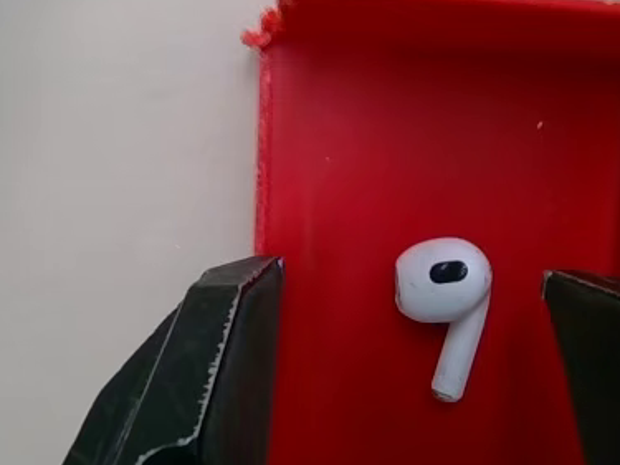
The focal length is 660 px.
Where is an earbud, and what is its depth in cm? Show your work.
Location: (442, 275)
Edge pixels: (443, 239), (443, 399)
Size in pixels = 399 - 239 = 160 px
Physical size ≈ 2.9 cm
Depth = focal length · physical size / size in pixels = 660 · 2.9 / 160 = 12.0 cm
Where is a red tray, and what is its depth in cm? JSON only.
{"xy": [546, 128], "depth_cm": 12.5}
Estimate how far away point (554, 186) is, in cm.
12.5
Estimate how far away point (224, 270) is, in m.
0.093
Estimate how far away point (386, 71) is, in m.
0.121
